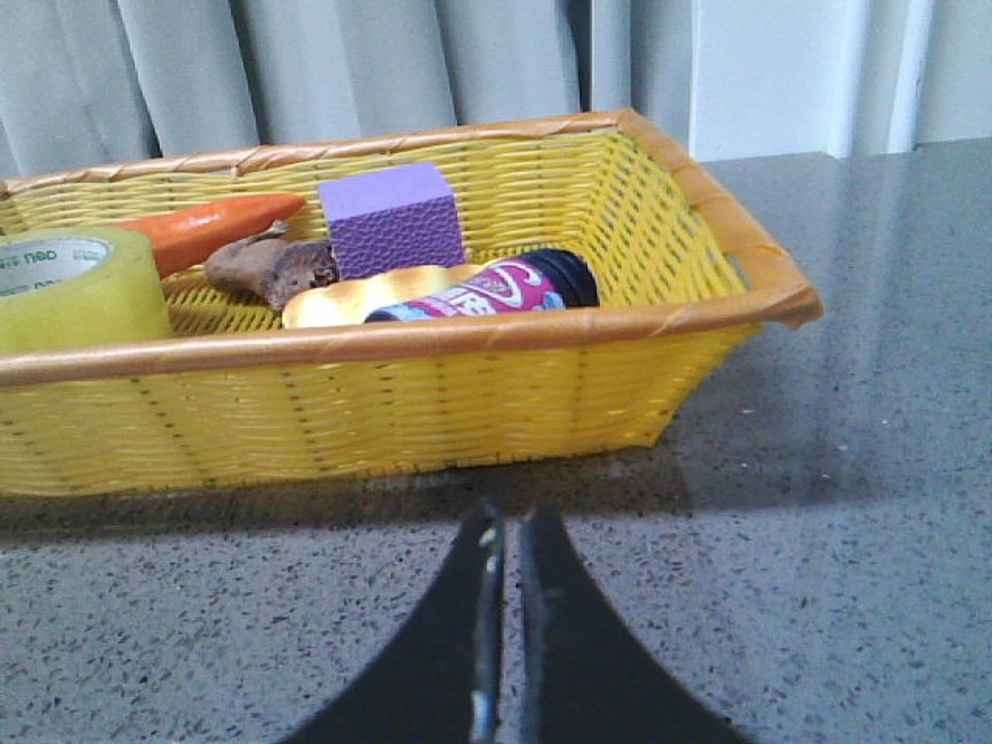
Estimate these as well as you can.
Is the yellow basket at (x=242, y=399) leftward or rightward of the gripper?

left

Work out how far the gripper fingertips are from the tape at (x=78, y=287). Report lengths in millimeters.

roughly 263 mm

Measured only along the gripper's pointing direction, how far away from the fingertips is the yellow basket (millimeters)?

roughly 101 mm

